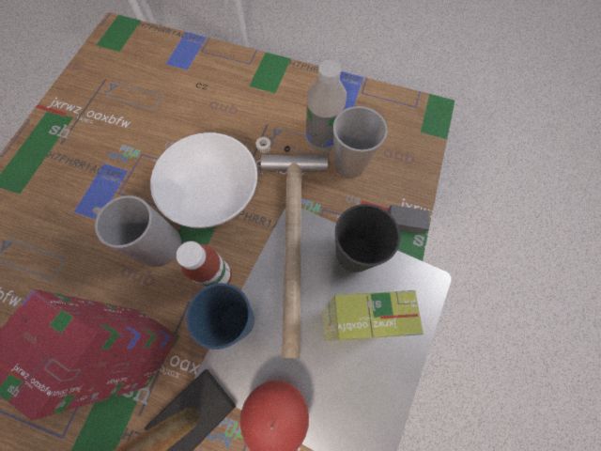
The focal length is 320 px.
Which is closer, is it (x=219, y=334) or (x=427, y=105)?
(x=219, y=334)

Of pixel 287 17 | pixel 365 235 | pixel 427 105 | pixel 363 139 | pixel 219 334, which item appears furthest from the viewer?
pixel 287 17

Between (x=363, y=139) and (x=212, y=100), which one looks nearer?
(x=363, y=139)

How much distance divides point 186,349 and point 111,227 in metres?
0.197

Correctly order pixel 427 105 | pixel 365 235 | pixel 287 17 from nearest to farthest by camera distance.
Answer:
pixel 365 235 → pixel 427 105 → pixel 287 17

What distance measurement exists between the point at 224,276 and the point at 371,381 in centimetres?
24.8

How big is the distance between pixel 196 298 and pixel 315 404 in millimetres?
219

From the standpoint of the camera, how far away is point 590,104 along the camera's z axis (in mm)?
1436

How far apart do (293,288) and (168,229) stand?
198mm

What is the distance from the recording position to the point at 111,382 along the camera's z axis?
336mm

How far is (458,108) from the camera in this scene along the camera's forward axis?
56.15 inches

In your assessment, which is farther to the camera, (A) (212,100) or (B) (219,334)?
(A) (212,100)

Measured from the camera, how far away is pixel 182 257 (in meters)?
0.364

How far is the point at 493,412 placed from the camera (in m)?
1.017

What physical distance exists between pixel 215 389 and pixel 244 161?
0.340 m

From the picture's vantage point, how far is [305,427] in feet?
1.210

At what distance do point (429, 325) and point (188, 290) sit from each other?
35.9 centimetres

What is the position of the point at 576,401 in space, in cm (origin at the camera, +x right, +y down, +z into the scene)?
(88.9, 56.8, 102.8)

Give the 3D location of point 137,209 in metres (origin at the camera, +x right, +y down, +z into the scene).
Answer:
(-0.230, -0.022, 0.450)

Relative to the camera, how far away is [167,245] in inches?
18.06

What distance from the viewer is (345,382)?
0.436m

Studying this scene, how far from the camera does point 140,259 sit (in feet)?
1.469

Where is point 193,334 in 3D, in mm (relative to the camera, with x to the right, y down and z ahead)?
(-117, 120, 350)
